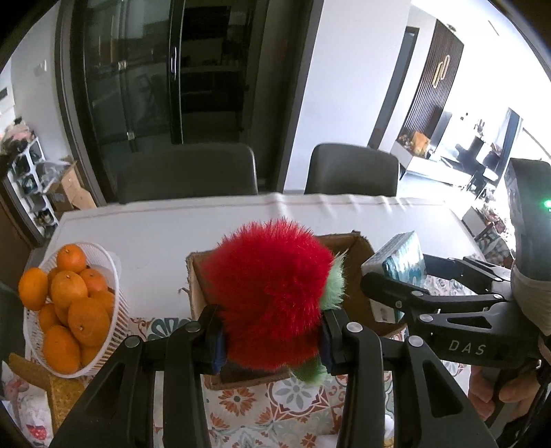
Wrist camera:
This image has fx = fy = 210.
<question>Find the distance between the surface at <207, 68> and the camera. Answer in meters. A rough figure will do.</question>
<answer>2.13 meters</answer>
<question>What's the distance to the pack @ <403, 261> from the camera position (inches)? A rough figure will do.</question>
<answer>5 inches</answer>
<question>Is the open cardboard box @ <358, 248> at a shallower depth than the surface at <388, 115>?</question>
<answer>Yep</answer>
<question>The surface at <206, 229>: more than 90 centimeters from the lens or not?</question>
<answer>Nope</answer>
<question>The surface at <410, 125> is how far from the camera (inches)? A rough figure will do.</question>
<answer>82 inches</answer>
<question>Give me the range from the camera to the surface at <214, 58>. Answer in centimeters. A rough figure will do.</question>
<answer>221 centimeters</answer>
